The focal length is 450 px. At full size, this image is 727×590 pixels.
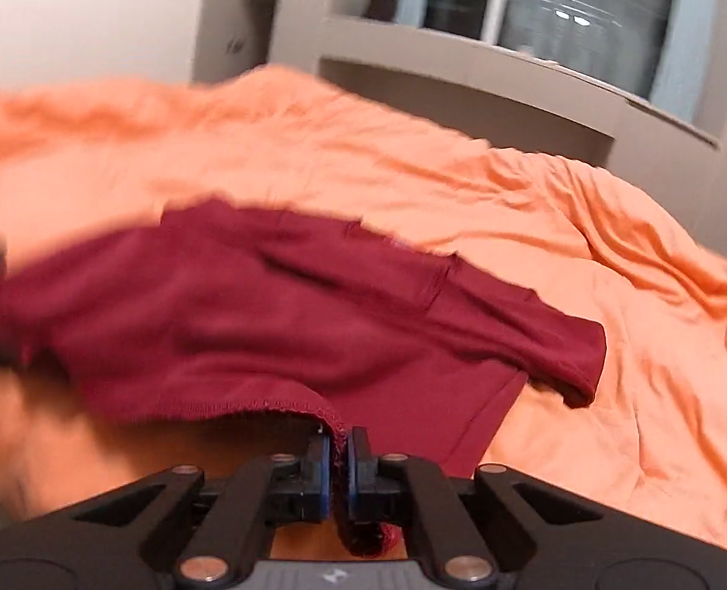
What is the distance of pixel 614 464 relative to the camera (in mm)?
265

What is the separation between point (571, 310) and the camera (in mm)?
579

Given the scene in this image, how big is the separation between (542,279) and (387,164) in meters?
0.522

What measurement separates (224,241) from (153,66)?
1.765 meters

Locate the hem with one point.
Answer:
(235,405)

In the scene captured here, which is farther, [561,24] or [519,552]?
[561,24]

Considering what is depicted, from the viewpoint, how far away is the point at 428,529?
2.54 inches

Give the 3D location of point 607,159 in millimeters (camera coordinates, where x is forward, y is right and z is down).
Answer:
(1646, 1031, -587)

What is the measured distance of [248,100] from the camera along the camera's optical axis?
121.1 centimetres

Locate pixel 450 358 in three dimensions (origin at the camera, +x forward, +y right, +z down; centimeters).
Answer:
(36.1, 7.1, 5.1)

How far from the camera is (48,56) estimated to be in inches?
47.54

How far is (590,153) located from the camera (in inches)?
70.26

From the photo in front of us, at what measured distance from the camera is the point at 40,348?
0.217 meters

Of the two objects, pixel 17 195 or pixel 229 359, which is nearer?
pixel 229 359

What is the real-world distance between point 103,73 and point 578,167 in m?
1.780

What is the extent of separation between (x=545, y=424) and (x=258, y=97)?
4.145 feet

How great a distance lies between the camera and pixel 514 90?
5.512ft

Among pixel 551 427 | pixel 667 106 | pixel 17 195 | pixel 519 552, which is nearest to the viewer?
pixel 519 552
